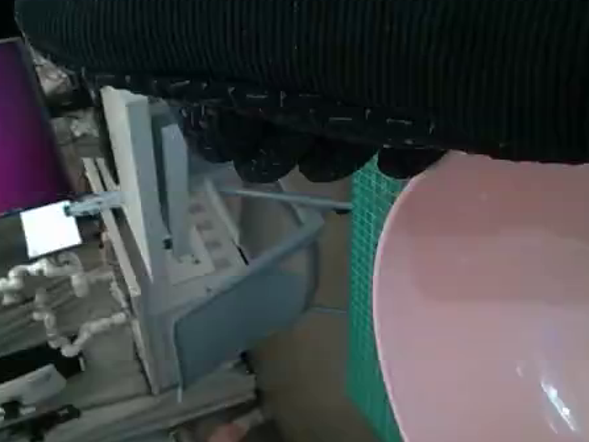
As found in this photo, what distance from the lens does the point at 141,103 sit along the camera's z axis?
1.068 metres

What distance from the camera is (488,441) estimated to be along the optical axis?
0.238 m

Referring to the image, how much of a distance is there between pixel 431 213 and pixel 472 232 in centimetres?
2.7

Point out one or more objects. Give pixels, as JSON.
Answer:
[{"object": "glove", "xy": [399, 36]}]

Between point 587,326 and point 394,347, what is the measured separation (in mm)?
84

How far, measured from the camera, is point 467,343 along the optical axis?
9.59 inches

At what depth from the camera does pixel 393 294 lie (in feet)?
0.731

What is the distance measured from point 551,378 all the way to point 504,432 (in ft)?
0.108

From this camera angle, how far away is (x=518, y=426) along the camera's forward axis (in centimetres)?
24.2

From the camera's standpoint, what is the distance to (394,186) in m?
0.362

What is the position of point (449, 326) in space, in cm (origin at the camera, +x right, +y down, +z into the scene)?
(6.9, 4.7, 24.0)

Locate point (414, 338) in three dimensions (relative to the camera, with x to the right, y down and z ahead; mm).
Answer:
(53, 52, 236)

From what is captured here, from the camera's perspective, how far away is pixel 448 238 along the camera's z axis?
0.216m

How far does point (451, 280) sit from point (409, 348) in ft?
0.116

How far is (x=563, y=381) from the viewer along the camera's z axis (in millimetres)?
244
